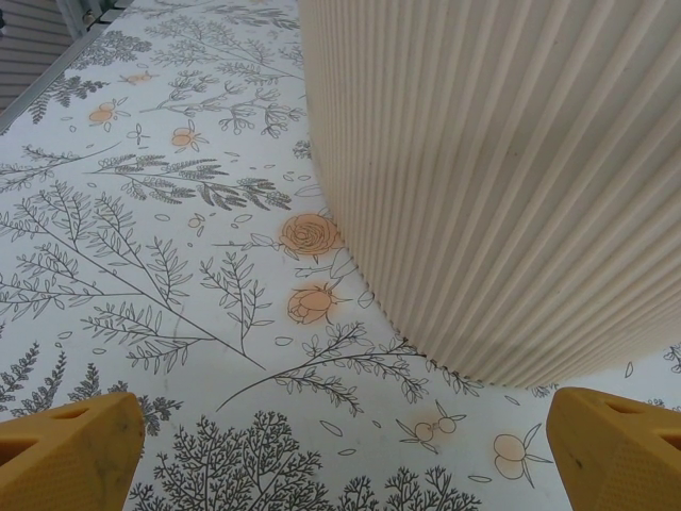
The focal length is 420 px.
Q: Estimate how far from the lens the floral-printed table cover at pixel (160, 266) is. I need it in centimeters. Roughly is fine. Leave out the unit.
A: 19
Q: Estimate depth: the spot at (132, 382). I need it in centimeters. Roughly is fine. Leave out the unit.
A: 16
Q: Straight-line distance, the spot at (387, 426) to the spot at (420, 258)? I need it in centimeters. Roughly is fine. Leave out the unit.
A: 7
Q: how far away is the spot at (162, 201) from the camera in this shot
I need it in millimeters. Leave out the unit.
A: 214
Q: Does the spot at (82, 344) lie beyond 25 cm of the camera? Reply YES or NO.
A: NO
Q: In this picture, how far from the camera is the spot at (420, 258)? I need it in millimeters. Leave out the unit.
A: 126
